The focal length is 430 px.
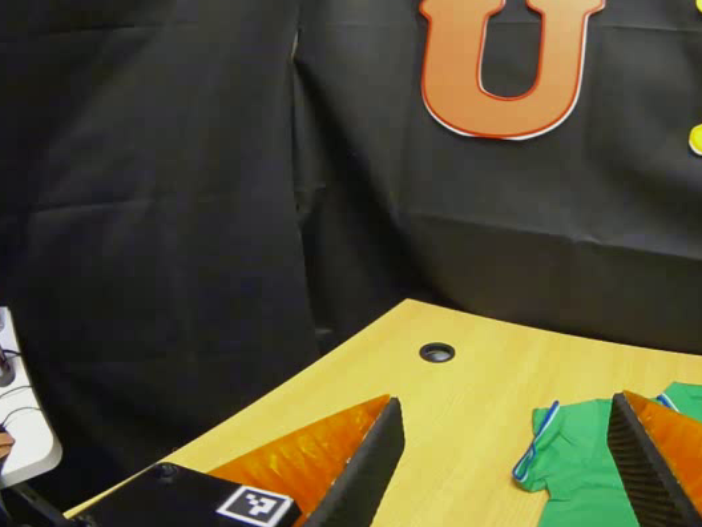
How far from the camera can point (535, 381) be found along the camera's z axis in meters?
0.485

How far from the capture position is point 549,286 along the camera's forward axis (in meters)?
0.583

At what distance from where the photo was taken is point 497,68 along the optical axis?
52.7 cm

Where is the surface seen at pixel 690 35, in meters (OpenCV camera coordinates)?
(0.404, -0.343, 0.339)

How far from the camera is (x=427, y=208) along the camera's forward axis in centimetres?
66.7

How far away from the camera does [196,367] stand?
2.381ft

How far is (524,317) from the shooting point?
63.2cm

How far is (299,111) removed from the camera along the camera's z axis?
2.339 ft

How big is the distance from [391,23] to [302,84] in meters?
0.196

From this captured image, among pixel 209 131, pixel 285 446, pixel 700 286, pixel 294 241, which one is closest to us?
pixel 285 446

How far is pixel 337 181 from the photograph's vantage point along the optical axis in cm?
74.5

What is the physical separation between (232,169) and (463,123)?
0.380 m

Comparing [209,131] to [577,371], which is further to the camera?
[209,131]

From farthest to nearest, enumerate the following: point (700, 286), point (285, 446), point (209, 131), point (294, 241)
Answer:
1. point (294, 241)
2. point (209, 131)
3. point (700, 286)
4. point (285, 446)

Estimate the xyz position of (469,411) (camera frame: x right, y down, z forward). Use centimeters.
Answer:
(12.3, 19.5, 44.9)

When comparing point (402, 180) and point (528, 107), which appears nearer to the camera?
point (528, 107)

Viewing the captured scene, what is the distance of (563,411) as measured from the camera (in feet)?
1.358

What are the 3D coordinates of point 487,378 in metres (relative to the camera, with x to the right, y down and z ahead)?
(0.165, 0.170, 0.508)

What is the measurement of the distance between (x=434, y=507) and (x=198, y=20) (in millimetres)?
767

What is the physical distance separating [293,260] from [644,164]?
0.603 metres

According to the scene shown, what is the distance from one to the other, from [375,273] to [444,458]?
454 mm

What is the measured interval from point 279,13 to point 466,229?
538mm

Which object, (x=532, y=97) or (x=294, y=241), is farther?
(x=294, y=241)
